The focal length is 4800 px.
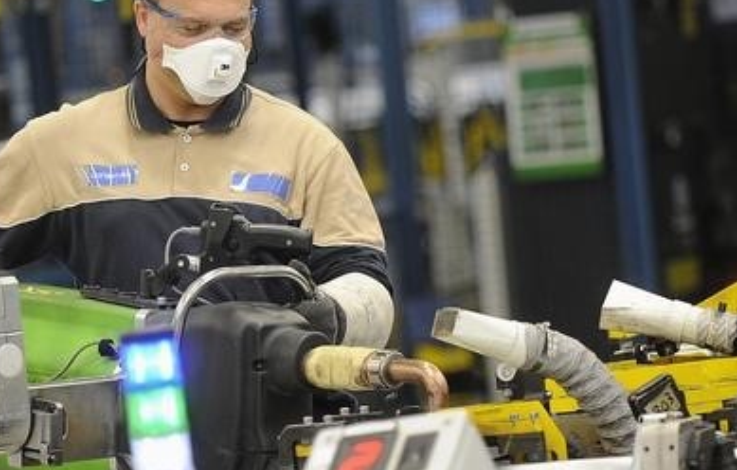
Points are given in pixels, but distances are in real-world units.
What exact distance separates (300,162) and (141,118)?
0.96ft

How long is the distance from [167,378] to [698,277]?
1812 centimetres

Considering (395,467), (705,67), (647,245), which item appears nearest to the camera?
(395,467)

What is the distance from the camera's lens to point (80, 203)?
26.5 ft

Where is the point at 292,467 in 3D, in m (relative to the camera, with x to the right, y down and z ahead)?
(-0.11, 0.33, 6.88)

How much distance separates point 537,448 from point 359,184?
0.72m

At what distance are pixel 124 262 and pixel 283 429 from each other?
138 cm

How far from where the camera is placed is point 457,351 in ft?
75.2

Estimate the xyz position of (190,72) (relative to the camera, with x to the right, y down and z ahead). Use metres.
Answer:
(-0.29, -0.26, 7.77)

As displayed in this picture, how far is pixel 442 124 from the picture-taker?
83.7 ft

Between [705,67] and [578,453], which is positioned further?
[705,67]

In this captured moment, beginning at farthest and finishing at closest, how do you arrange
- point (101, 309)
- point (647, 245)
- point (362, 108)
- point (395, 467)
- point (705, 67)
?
1. point (362, 108)
2. point (705, 67)
3. point (647, 245)
4. point (101, 309)
5. point (395, 467)

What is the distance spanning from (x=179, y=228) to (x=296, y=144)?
42cm

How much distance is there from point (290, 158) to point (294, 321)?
1.52 metres

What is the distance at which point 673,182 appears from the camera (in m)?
24.0

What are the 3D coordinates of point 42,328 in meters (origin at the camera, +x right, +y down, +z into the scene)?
(-0.52, 0.15, 7.67)

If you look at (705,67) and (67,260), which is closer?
(67,260)

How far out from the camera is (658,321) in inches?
352

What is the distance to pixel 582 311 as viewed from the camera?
2161 centimetres

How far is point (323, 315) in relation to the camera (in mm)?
7197

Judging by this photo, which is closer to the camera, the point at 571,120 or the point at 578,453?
the point at 578,453

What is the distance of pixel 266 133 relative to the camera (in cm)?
814

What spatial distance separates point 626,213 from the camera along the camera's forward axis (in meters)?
19.9
